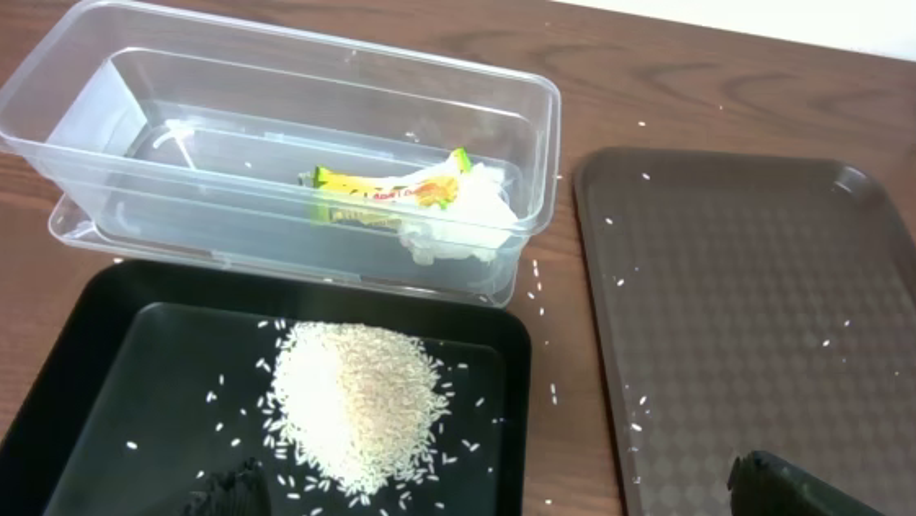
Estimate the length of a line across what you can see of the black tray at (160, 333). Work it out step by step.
Actual size ≈ 27.7 cm
Edges: (13, 423), (524, 423)
Size in pixels = 524 - 13 = 511 px
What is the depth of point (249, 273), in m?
0.346
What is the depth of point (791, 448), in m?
0.366
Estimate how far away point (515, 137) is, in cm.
40.6
